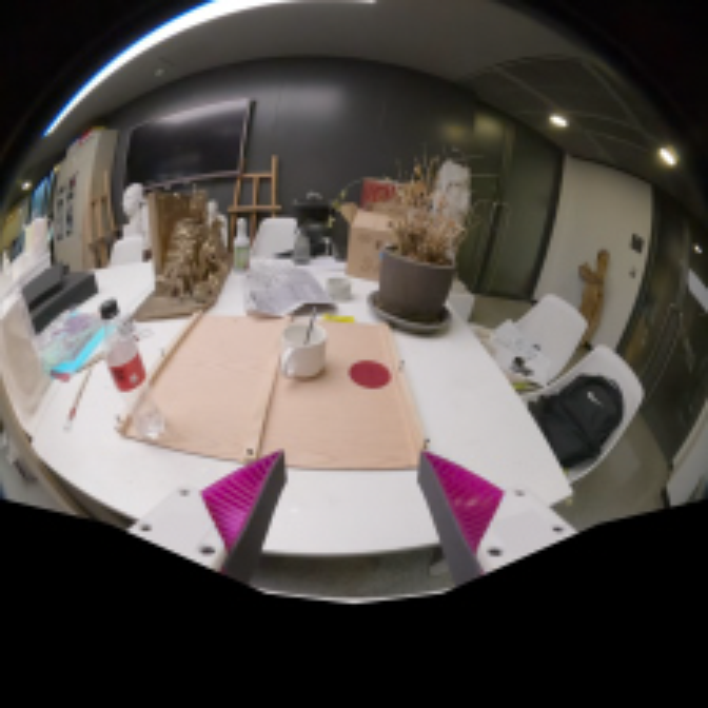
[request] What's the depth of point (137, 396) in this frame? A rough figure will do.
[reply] It's 31 cm away.
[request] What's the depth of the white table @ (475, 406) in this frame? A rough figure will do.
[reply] It's 55 cm away.
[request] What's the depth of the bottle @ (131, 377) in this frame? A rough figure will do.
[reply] It's 29 cm away.
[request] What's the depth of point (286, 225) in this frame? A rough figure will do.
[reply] It's 182 cm away.
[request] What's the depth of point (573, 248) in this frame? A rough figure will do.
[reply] It's 268 cm away.
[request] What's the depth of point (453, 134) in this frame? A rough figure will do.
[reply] It's 204 cm away.
